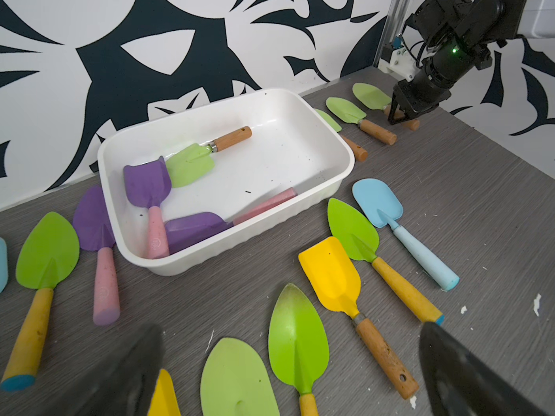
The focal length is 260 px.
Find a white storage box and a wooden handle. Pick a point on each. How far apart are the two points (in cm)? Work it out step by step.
White storage box: at (294, 153), depth ≈ 51.6 cm
Wooden handle: at (370, 128), depth ≈ 56.3 cm
Gap in the image plane ≈ 17.2 cm
Depth gap = 56.3 − 51.6 = 4.7 cm
Straight-line distance = √(gap in the image plane² + depth gap²) = √(17.2² + 4.7²) = 17.8 cm
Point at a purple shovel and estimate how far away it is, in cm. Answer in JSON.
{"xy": [91, 222], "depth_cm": 39.4}
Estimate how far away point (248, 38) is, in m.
0.53
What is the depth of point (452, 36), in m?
0.39
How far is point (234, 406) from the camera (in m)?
0.28
